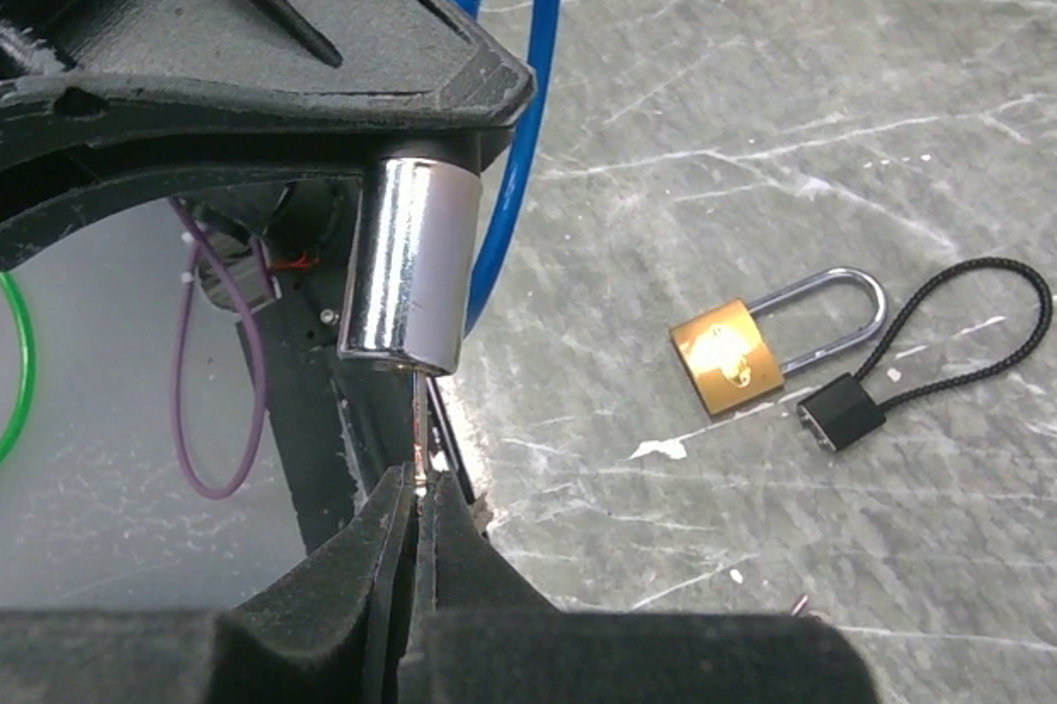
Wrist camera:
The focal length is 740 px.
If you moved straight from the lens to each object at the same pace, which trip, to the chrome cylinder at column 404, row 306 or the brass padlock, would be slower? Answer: the brass padlock
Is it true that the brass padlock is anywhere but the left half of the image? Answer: yes
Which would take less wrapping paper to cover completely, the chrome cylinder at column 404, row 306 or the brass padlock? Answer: the chrome cylinder
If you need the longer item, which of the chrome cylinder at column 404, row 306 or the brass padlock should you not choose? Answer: the chrome cylinder
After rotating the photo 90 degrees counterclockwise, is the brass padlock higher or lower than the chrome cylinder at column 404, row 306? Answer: higher
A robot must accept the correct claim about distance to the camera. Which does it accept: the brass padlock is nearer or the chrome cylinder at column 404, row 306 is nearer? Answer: the chrome cylinder is nearer
